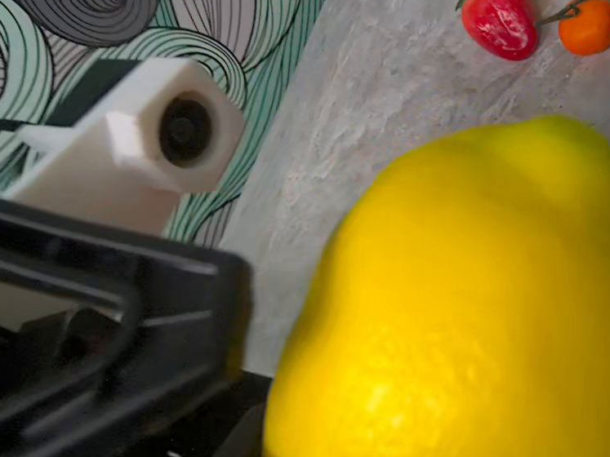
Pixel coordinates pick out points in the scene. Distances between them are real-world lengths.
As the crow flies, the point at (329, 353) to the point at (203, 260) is 2.1 cm.
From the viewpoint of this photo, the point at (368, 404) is 7.2 cm away.
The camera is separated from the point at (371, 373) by 7.3 cm.
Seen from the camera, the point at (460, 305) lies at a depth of 6.9 cm.
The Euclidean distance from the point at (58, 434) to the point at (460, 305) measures 4.9 cm.
